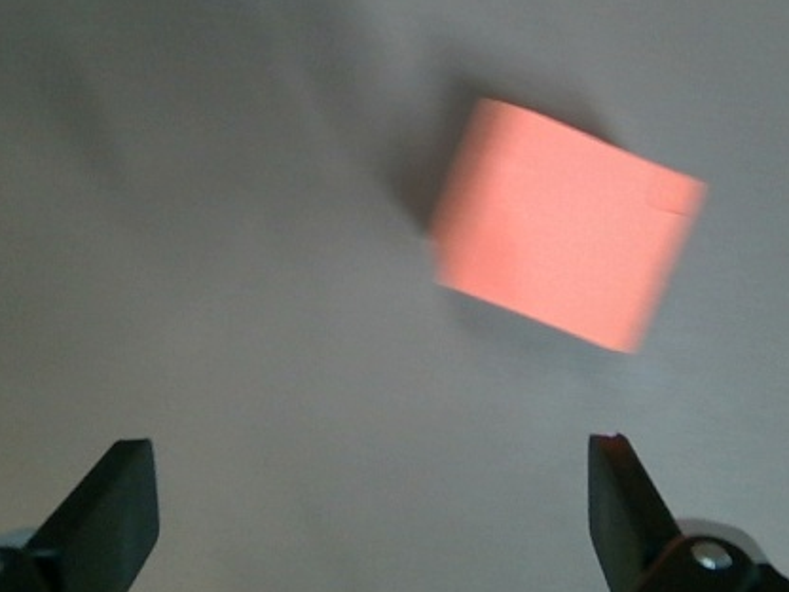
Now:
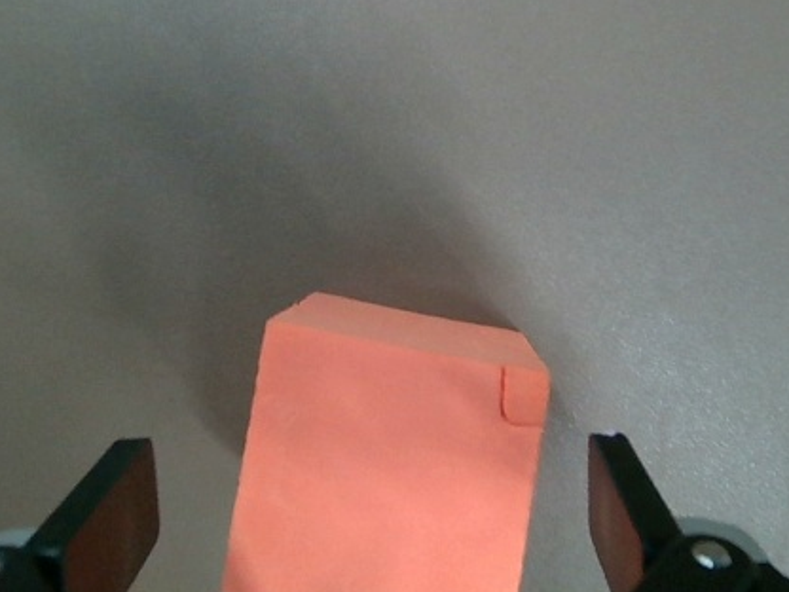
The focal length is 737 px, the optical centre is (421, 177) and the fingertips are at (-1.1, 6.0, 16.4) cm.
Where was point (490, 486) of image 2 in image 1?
[634, 242]
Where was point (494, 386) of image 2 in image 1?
[644, 185]
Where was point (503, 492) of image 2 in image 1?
[644, 248]
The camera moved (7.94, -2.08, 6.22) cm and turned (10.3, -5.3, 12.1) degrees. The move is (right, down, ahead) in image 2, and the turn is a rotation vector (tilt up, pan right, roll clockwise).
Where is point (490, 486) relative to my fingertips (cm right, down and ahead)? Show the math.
Same point in image 1: (634, 242)
Lens distortion: small
Without the rotation = (634, 242) rotated by (-10.3, 5.3, -12.1) degrees = (741, 325)
Shift in x = 741 - 490 = 251 px
Pixels from centre = 741 - 421 = 320 px
Depth = (focal length · move right - pixels from centre · move ahead) / shift = (737 · 7.94 - 320 · 6.22) / 251 = (5851.78 - 1990.4) / 251 = 3861.38 / 251 = 15.4 cm
Right of the camera = (x - centre x) · depth / focal length = (490 - 421) · 15.4 / 737 = 1.4 cm
Down from the camera = (y - centre y) · depth / focal length = (486 - 177) · 15.4 / 737 = 6.5 cm
Offset = (right, down, depth) - fingertips = (1.4, 6.5, 15.4) - (-1.1, 6.0, 16.4) = (2.5, 0.5, -1.0) cm
Between the fingers? maybe
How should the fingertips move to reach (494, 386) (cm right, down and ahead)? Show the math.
Same point in image 1: (644, 185)
Lens distortion: small
Without the rotation = (644, 185) rotated by (-10.3, 5.3, -12.1) degrees = (735, 264)
Shift in x = 735 - 494 = 241 px
Pixels from centre = 735 - 421 = 314 px
Depth = (focal length · move right - pixels from centre · move ahead) / shift = (737 · 7.94 - 314 · 6.22) / 241 = (5851.78 - 1953.08) / 241 = 3898.7 / 241 = 16.2 cm
Right of the camera = (x - centre x) · depth / focal length = (494 - 421) · 16.2 / 737 = 1.6 cm
Down from the camera = (y - centre y) · depth / focal length = (386 - 177) · 16.2 / 737 = 4.6 cm
Offset = (right, down, depth) - fingertips = (1.6, 4.6, 16.2) - (-1.1, 6.0, 16.4) = (2.7, -1.4, -0.2) cm
Between the fingers? maybe
